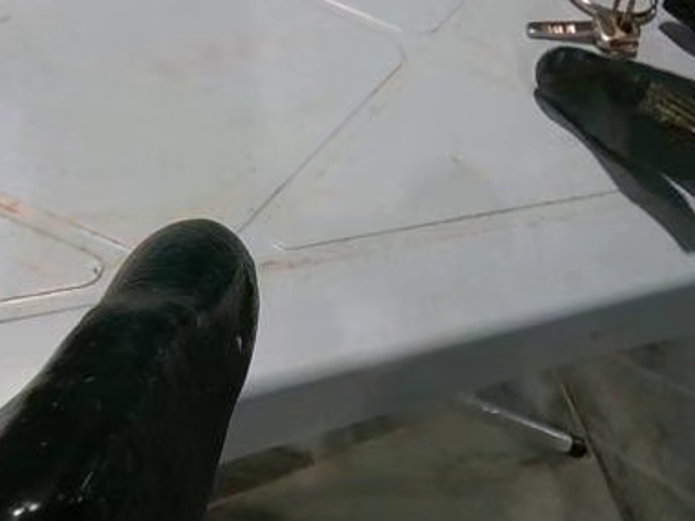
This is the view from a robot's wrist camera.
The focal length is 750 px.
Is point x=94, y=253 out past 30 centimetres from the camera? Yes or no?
No.

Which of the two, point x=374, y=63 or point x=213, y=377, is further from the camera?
Point x=374, y=63.

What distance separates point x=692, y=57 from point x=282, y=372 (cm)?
Roughly 18.7 centimetres.

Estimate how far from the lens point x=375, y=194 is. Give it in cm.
Roughly 19.6 centimetres.

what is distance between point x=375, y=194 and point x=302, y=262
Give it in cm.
Roughly 2.9 centimetres.

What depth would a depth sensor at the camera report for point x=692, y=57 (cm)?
Roughly 25.0 centimetres.

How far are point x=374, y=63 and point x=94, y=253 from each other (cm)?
Roughly 10.0 centimetres.

